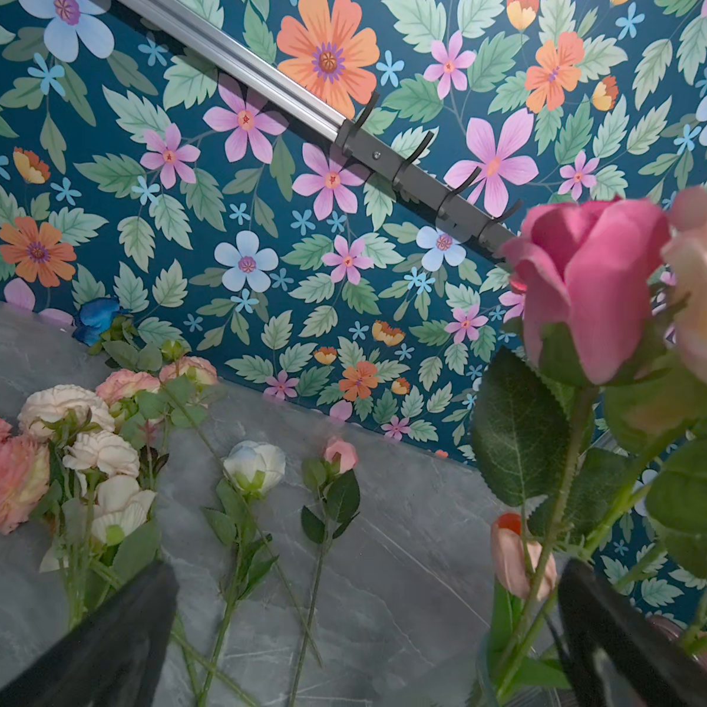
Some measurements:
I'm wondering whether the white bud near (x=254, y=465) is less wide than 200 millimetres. Yep.
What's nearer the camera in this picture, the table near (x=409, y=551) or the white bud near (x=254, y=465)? The white bud.
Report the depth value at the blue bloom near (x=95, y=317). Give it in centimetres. Approximately 50 centimetres.
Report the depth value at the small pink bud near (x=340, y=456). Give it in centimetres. Approximately 58 centimetres.
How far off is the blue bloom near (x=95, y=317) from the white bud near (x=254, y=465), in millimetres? Approximately 269 millimetres.
